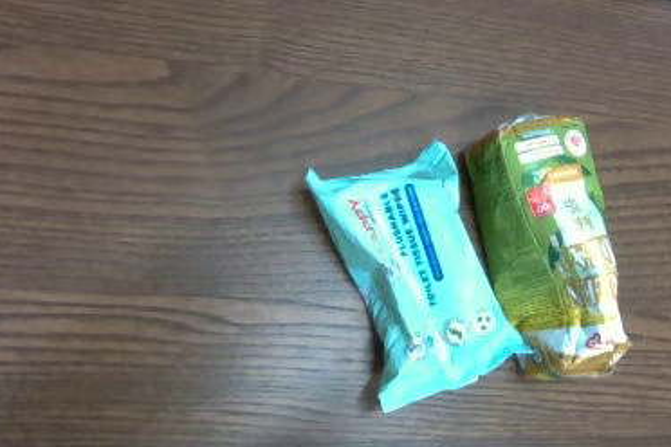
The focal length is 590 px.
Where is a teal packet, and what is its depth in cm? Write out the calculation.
Location: (450, 337)
Endpoints: (386, 169), (458, 386)
Apparent span = √((458 − 386)² + (386 − 169)²) = 229 px
Physical span ≈ 11.4 cm
Depth = focal length × physical span / apparent span = 590 × 11.4 / 229 = 29.4 cm
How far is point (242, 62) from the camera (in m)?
0.311
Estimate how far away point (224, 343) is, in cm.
29.1
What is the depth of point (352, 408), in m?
0.302
